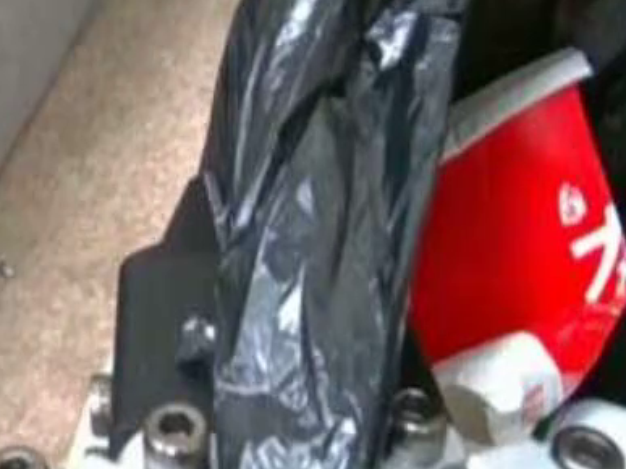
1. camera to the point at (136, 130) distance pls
Maybe 0.531 m.
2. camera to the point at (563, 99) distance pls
Maybe 0.228 m.
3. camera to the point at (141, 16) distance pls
Maybe 0.593 m.
